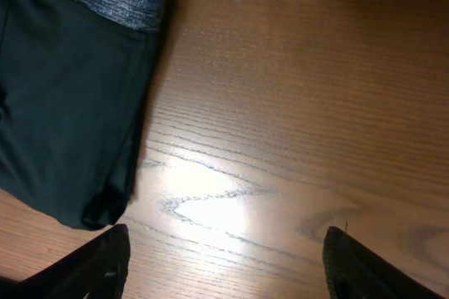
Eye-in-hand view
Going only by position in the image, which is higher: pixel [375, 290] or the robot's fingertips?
the robot's fingertips
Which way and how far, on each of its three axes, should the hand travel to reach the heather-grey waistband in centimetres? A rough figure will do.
8 cm to the left / 8 cm up / 18 cm forward
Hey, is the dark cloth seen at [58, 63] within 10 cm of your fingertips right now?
no
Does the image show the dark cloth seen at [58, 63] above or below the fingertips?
above
